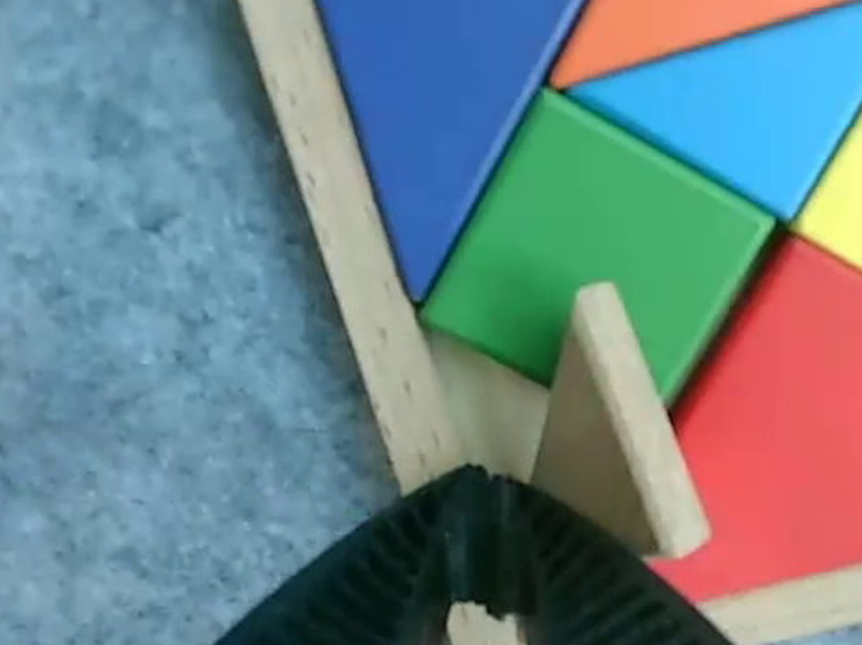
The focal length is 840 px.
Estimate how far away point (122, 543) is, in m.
0.13
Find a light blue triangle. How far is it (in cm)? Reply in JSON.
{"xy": [765, 92], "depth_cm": 10.6}
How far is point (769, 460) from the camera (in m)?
0.12
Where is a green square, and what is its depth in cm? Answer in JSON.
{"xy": [593, 232], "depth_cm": 11.0}
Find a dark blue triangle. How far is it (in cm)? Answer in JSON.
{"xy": [445, 38], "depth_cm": 10.6}
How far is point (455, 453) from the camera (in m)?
0.12
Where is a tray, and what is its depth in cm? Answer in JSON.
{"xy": [350, 253], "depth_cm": 11.3}
